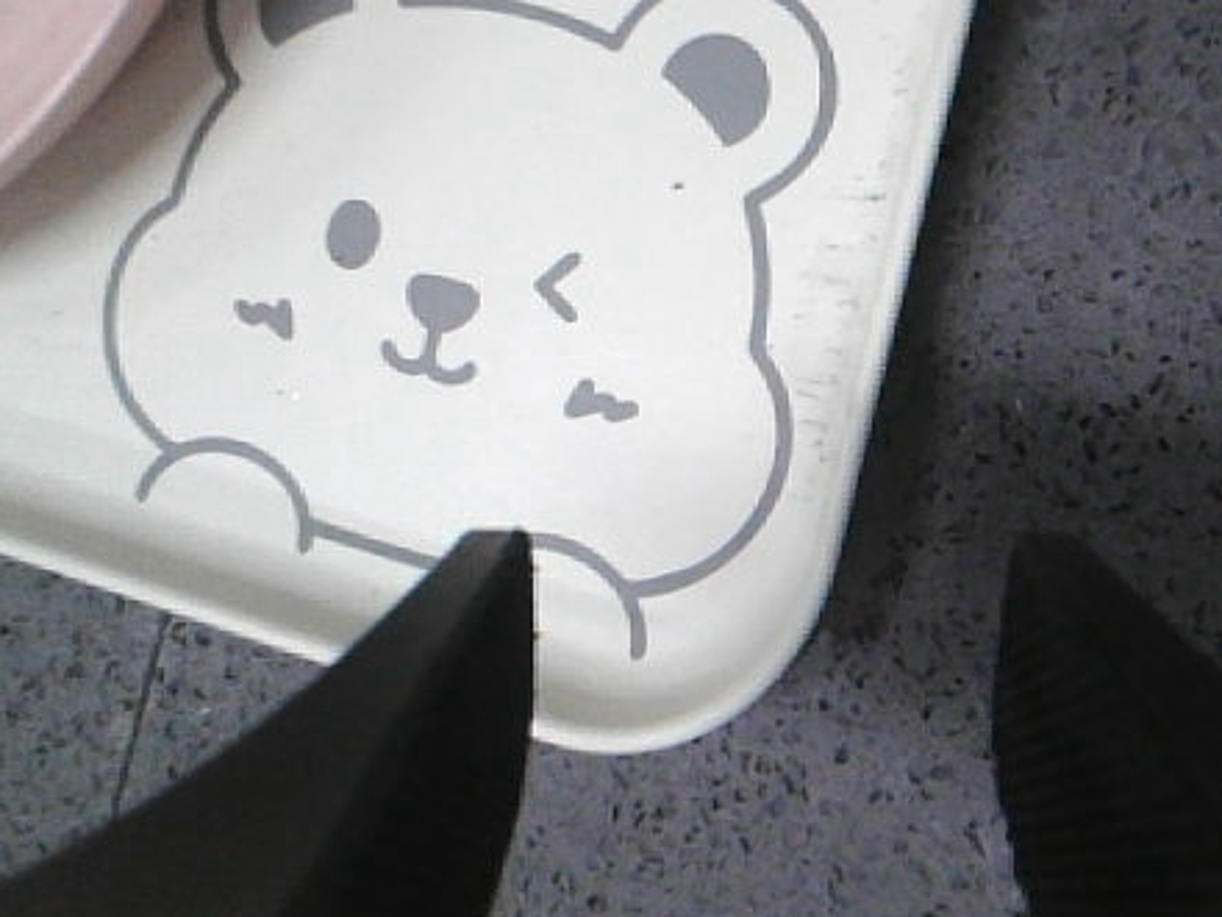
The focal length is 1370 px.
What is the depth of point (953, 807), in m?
0.181
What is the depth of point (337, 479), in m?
0.204
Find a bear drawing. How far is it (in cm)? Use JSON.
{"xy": [473, 307], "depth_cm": 20.1}
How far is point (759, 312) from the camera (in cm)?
19.3
